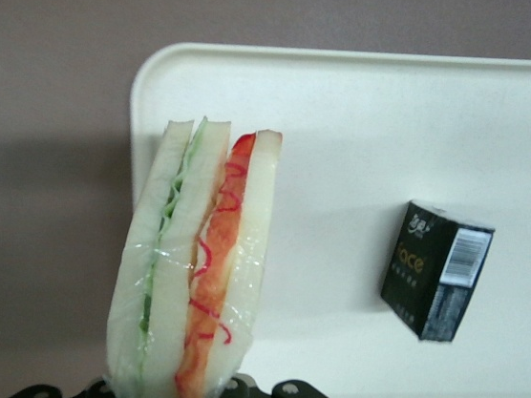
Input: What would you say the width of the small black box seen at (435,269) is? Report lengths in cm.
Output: 5.3
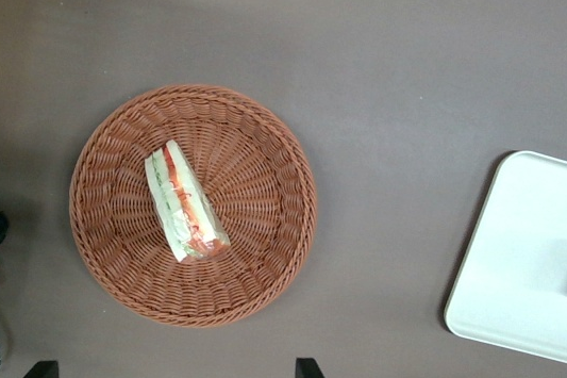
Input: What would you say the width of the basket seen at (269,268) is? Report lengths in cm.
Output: 29.0
